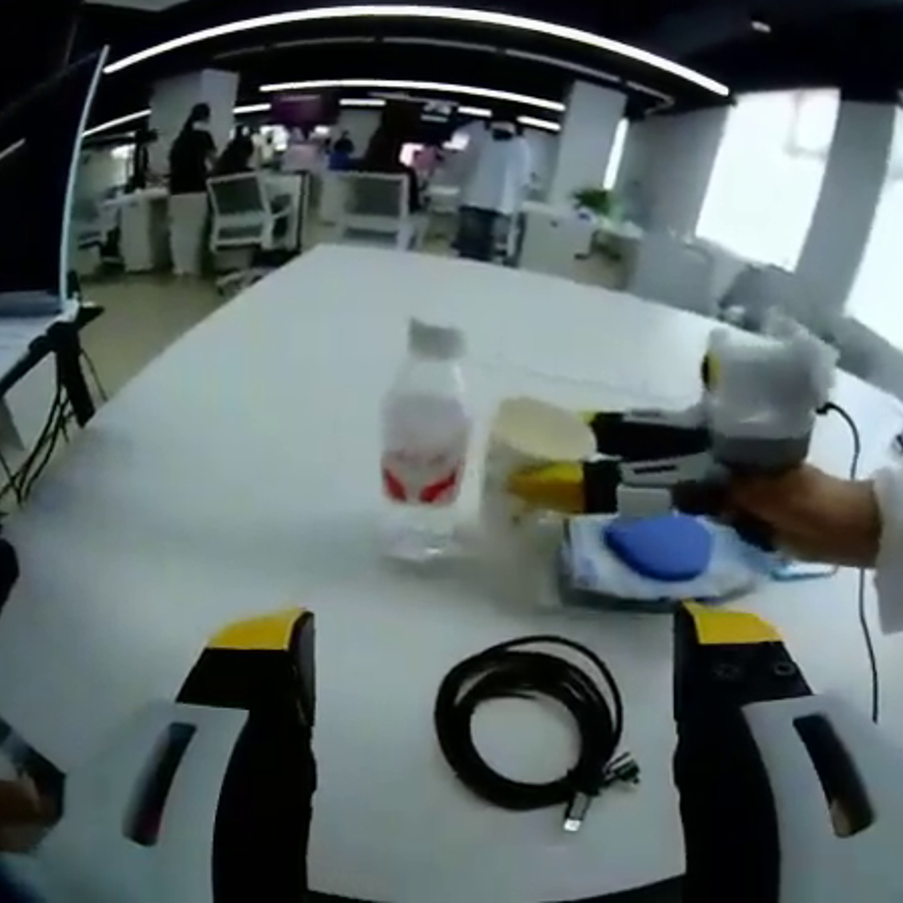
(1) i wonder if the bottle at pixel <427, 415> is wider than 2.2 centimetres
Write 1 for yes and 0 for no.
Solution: 1
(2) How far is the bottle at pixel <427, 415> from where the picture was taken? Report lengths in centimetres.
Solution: 23.4 centimetres
